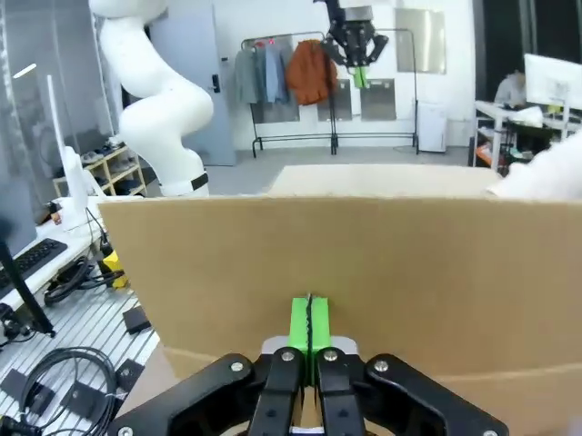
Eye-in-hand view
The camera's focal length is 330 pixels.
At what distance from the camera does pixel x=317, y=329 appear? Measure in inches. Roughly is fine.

5

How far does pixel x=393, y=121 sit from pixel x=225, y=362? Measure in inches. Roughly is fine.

165

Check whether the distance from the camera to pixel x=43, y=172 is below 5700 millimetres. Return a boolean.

True

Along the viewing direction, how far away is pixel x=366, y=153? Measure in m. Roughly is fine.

3.78

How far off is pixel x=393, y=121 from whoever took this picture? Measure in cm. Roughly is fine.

386

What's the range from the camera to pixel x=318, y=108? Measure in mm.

3939

